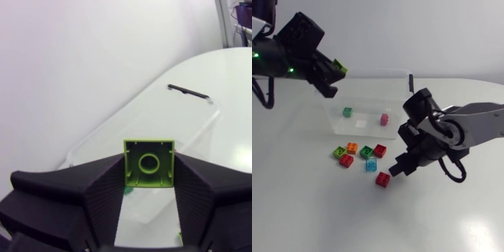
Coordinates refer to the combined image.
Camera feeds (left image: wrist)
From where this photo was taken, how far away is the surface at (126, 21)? 562 millimetres.
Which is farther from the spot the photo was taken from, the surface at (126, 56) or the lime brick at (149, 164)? The surface at (126, 56).
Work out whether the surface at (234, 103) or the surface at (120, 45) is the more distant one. The surface at (120, 45).
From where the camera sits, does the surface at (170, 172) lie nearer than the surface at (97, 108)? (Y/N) Y.
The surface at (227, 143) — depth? 359 millimetres.
